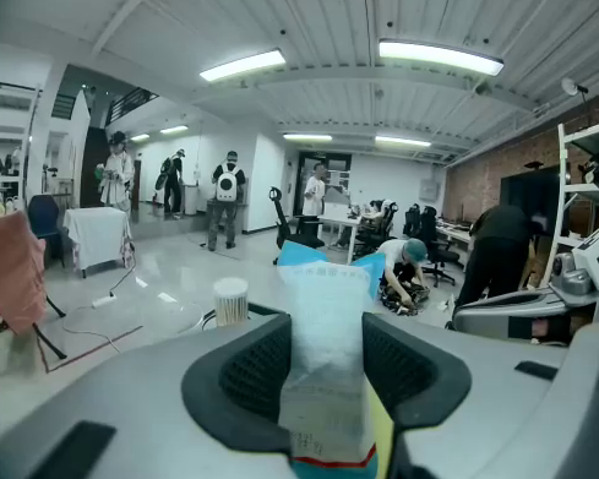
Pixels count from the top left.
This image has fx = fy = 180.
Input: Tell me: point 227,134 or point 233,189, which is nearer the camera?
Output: point 233,189
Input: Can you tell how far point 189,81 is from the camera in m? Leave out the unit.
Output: 2.57
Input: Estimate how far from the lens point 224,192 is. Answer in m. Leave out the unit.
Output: 3.16
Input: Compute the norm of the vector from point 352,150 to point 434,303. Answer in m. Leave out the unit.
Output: 4.58
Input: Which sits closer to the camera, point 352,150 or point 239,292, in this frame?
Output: point 239,292
